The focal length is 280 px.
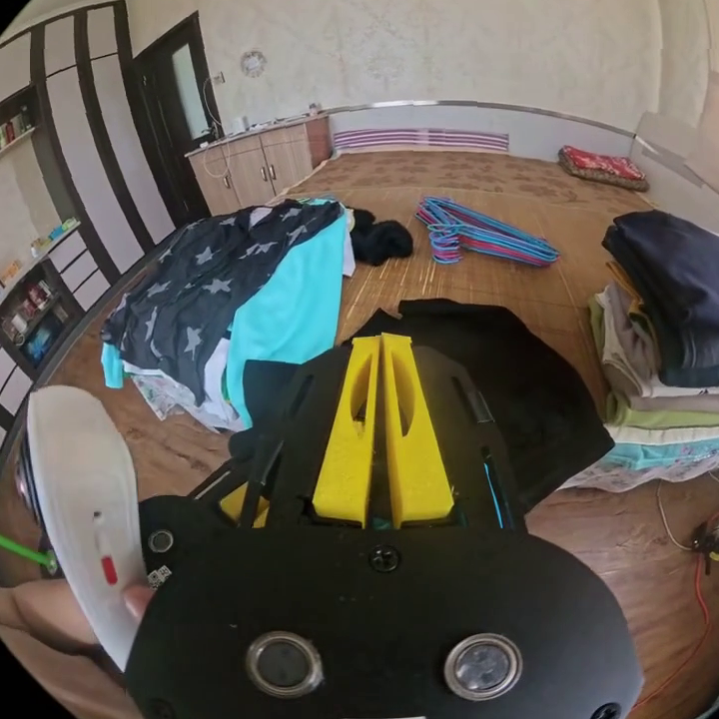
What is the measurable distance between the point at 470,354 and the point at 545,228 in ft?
2.598

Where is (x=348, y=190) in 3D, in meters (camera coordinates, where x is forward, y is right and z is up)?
(1.327, -0.076, 0.897)

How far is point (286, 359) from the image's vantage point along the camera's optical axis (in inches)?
21.82

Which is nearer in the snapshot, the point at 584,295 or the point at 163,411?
the point at 584,295

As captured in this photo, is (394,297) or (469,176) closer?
(394,297)

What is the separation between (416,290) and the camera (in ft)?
2.256

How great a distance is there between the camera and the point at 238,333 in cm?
54.2

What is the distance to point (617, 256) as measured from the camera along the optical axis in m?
0.378

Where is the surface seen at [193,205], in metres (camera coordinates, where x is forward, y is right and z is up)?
(2.867, -2.147, 1.883)

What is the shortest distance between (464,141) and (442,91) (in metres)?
0.455

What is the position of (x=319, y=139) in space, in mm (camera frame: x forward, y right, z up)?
(1847, -372, 1780)

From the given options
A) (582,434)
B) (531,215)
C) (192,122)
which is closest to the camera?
(582,434)

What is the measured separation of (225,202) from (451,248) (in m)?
2.560

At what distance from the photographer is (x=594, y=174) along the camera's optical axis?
3.964 ft

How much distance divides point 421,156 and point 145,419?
2.560 meters

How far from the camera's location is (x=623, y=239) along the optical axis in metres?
0.343

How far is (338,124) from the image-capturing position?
190.4 centimetres

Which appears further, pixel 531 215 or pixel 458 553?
pixel 531 215

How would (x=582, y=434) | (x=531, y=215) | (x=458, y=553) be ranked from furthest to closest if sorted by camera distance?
(x=531, y=215), (x=582, y=434), (x=458, y=553)

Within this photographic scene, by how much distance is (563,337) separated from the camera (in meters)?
0.527

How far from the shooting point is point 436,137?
1759 mm

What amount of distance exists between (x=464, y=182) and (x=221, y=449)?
1.825 m

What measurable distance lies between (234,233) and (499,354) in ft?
3.039
